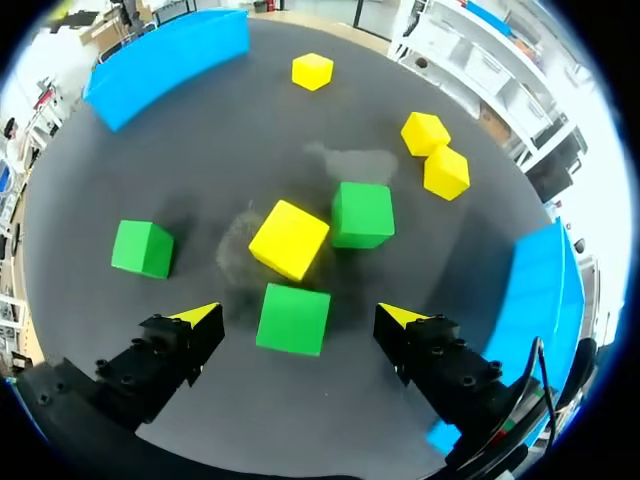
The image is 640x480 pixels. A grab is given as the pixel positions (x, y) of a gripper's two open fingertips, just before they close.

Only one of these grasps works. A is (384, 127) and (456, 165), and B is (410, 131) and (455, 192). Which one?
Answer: A

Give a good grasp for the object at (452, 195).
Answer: [[399, 146], [450, 148]]

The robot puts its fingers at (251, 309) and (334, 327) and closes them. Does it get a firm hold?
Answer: Yes

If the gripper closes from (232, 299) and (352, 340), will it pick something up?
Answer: Yes

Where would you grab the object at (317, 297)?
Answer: [[247, 305], [339, 325]]

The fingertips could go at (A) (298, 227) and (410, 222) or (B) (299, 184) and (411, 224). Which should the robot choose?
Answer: B

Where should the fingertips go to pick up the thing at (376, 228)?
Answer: [[357, 173], [359, 286]]

